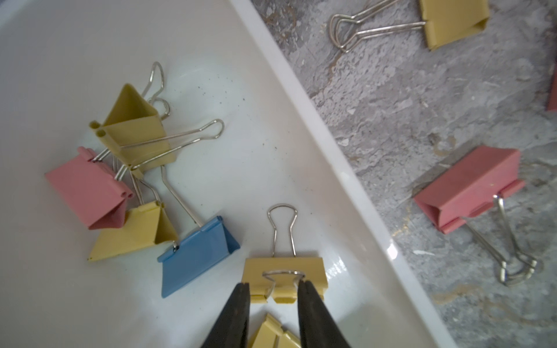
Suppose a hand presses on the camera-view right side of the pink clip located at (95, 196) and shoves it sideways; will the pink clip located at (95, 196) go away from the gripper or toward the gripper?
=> away from the gripper
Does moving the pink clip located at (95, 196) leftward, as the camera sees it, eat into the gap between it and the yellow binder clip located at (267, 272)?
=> no
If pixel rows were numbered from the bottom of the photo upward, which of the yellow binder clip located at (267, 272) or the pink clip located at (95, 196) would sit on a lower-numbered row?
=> the yellow binder clip
